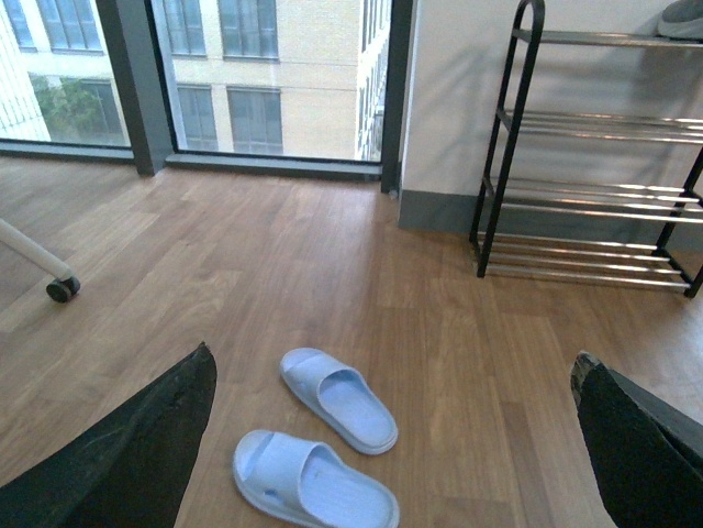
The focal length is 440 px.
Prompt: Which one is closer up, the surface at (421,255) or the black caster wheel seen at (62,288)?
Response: The black caster wheel seen at (62,288).

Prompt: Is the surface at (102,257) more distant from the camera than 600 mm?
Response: Yes.

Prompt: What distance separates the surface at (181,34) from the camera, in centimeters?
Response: 151.0 cm.

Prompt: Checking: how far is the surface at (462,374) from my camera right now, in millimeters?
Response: 777 mm.

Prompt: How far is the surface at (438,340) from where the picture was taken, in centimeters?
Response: 85.1 cm.

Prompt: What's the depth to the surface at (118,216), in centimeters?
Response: 126.9 cm.

